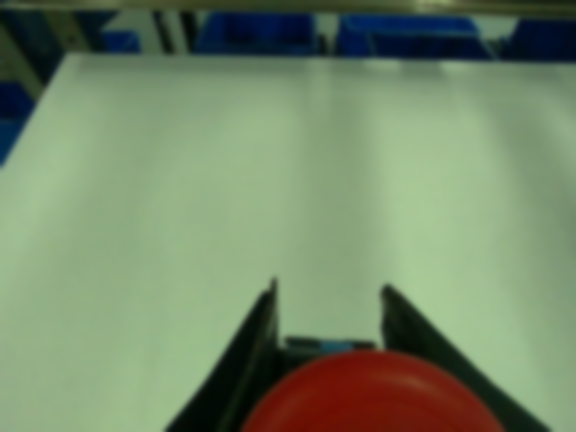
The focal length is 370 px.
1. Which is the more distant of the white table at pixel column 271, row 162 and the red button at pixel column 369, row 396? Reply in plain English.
The white table is further away.
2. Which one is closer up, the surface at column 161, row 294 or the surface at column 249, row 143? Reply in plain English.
The surface at column 161, row 294 is nearer.
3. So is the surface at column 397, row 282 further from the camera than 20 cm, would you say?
yes
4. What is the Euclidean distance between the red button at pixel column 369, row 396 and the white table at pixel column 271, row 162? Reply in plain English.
That's roughly 33.3 cm.
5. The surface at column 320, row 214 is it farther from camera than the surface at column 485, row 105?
no
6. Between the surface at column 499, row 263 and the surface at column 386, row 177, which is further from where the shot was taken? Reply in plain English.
The surface at column 386, row 177.
